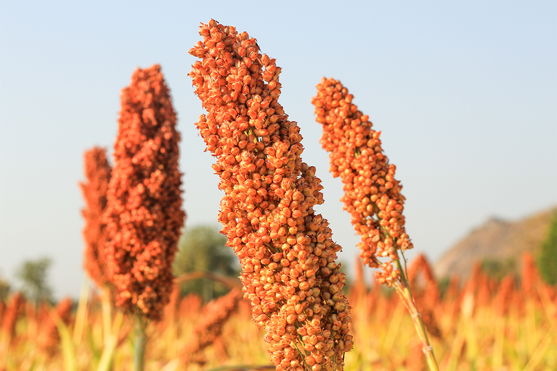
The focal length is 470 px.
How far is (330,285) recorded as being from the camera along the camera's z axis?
2.09 meters

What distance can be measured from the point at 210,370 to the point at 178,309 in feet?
32.0

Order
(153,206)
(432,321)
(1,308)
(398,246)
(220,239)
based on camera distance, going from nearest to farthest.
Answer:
(398,246) → (153,206) → (432,321) → (1,308) → (220,239)

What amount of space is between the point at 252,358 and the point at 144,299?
6679 mm

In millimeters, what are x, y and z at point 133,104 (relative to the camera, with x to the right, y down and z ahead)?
(-1408, -785, 4543)

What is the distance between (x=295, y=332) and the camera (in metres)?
2.05

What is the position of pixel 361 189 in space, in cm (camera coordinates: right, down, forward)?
(51, 3, 286)

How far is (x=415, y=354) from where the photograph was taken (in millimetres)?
6008

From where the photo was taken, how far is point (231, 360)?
9.98m

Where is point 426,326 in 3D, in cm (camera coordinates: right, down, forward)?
(211, 201, 665)

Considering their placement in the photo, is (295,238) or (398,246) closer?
(295,238)

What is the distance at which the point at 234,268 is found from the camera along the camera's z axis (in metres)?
35.0

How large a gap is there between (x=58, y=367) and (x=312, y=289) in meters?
9.26

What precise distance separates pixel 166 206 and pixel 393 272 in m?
2.18

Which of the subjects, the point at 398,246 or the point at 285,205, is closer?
the point at 285,205

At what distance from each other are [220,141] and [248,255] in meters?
0.52

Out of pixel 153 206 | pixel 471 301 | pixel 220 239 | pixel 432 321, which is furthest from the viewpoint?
pixel 220 239

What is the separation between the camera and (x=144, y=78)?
4.69 metres

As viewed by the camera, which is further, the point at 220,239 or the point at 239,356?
the point at 220,239

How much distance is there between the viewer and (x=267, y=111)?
206 cm

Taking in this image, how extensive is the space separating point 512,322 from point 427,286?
299 cm

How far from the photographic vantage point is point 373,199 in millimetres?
2859

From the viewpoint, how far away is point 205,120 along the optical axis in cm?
214
